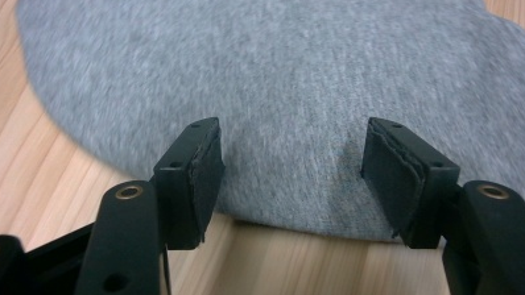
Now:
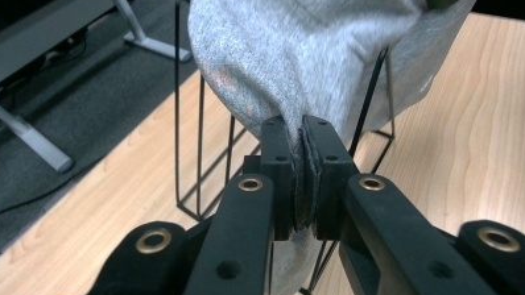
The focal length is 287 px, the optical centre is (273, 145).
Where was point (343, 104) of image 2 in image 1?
moved
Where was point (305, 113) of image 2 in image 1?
moved
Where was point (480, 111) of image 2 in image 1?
out of view
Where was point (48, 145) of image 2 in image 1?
out of view
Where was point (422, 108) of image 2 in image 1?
out of view
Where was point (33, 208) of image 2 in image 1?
out of view
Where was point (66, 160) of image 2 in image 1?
out of view
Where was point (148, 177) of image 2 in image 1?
out of view
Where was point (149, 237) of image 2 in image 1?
on the gripper
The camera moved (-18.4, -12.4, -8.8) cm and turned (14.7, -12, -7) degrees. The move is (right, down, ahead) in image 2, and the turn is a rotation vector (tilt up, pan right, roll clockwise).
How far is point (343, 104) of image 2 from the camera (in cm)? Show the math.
Same point in image 1: it moved, so can't triangulate
Depth ≈ 14.8 cm
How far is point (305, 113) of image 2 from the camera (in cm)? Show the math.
Same point in image 1: it moved, so can't triangulate
Depth ≈ 12.5 cm
